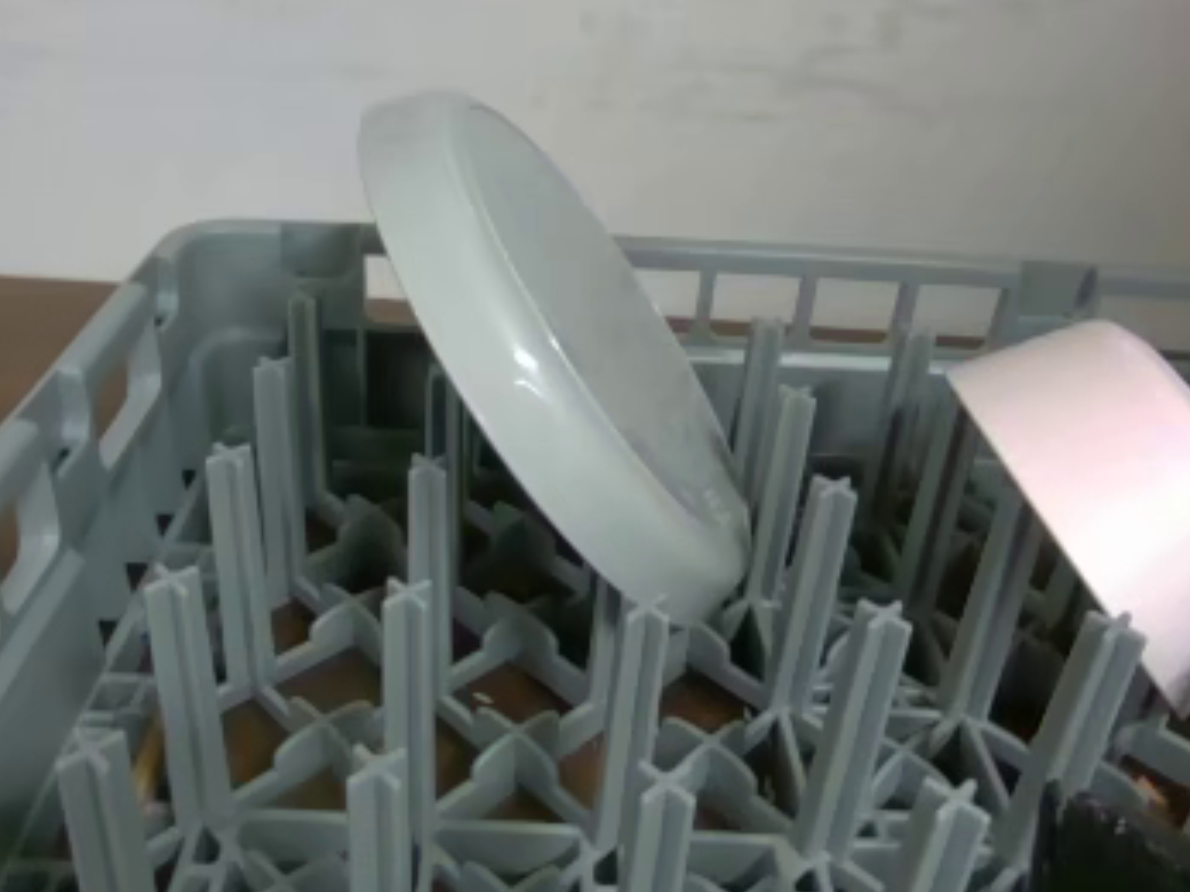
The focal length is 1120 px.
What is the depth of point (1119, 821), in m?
0.085
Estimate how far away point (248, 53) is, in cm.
56.0
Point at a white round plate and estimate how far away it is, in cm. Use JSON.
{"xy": [550, 337], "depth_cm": 26.5}
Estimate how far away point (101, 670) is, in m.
0.329
